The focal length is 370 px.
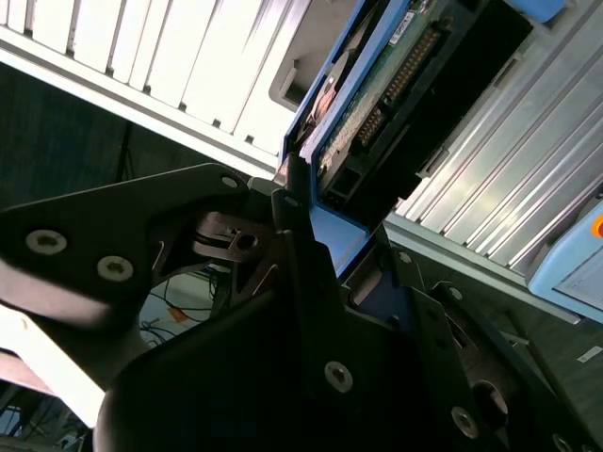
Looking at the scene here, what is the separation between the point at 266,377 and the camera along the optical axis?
0.222ft

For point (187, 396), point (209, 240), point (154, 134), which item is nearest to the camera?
point (187, 396)

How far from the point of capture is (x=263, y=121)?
0.414m

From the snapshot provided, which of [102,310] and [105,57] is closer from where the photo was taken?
[102,310]

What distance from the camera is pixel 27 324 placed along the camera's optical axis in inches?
2.64

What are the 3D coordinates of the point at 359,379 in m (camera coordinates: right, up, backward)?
(0.011, -0.029, -0.070)

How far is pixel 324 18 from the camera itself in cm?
35.0

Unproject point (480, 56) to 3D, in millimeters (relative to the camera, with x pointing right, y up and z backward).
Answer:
(54, 50, -111)

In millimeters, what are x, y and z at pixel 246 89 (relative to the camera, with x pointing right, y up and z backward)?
(-57, 141, -395)

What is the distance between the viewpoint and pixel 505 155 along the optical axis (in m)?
0.431

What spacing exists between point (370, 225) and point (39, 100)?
4.659 ft

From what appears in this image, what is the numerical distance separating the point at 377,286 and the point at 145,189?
3.03 inches

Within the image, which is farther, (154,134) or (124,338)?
(154,134)

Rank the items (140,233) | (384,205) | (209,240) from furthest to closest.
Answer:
(384,205) > (209,240) > (140,233)

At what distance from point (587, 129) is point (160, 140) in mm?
1163

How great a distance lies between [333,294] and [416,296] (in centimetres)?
3.1

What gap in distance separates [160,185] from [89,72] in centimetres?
37.2

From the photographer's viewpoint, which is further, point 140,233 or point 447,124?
point 447,124

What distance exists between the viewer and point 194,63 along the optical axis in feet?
1.252

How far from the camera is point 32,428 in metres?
1.717

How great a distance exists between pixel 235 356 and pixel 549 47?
445 mm

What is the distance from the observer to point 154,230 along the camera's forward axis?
0.287 ft

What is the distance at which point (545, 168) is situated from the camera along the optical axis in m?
0.440
